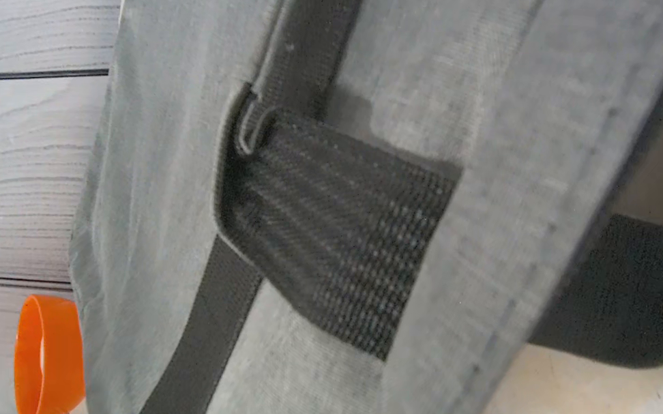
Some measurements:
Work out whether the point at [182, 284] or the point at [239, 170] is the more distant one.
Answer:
The point at [182, 284].
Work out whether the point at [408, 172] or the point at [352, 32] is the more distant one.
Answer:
The point at [352, 32].
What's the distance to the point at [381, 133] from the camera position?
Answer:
8.4 centimeters.
